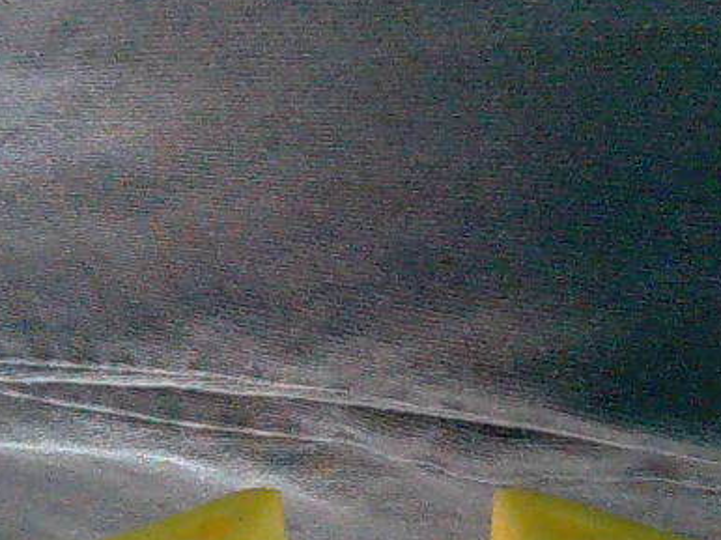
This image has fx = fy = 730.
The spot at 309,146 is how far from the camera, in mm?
That's 121 mm.
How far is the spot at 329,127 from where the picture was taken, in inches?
Roughly 4.6 in from the viewpoint.
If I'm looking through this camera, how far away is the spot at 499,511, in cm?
8.6 cm.
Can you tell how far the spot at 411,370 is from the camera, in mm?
I'd say 133 mm.
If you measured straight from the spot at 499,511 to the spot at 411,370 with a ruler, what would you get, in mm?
That's roughly 48 mm.
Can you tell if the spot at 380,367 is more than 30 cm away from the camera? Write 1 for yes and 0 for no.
0
